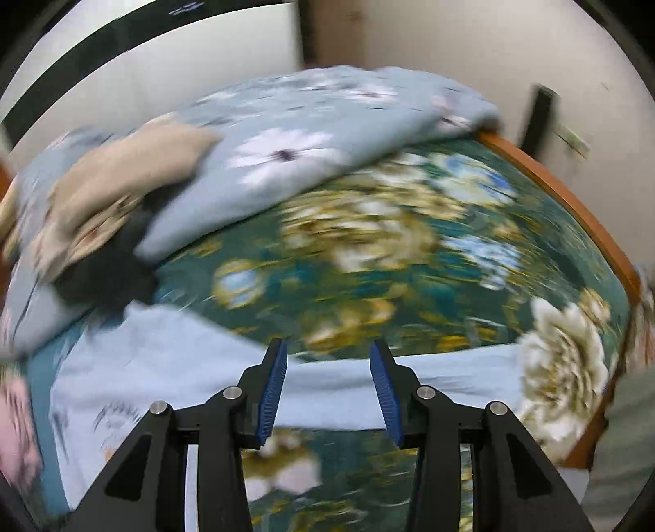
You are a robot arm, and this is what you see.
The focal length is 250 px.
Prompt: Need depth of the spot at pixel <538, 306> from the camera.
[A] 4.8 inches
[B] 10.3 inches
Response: [B] 10.3 inches

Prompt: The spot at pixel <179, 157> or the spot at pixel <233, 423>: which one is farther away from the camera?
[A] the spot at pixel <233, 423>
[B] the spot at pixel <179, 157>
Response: [B] the spot at pixel <179, 157>

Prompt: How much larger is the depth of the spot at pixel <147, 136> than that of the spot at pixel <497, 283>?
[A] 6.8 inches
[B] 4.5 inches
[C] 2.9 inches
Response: [C] 2.9 inches

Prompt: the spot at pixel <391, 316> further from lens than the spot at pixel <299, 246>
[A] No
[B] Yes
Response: [A] No

